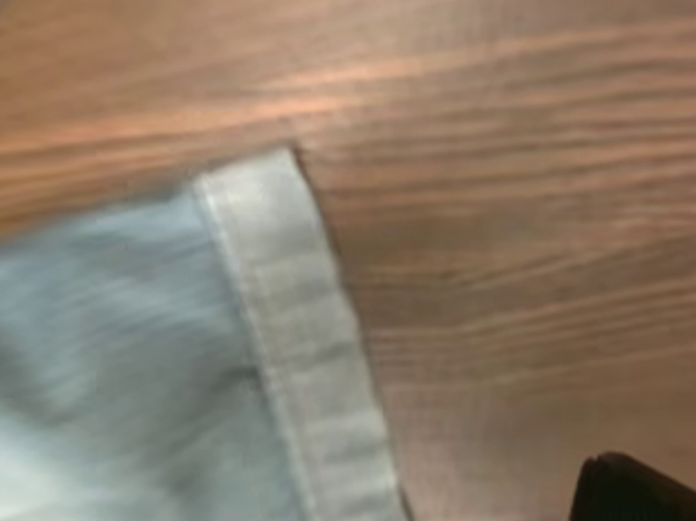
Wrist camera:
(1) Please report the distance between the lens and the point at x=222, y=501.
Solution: 10.7 in
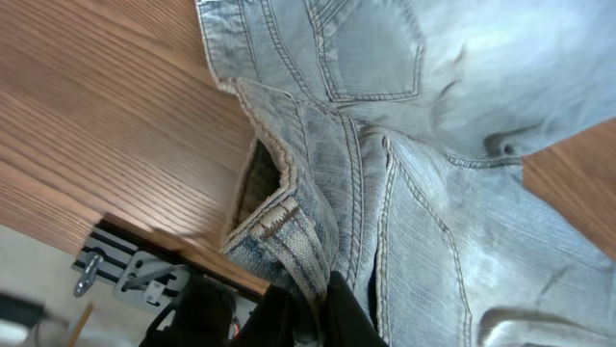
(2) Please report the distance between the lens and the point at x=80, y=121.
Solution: 12.6 in
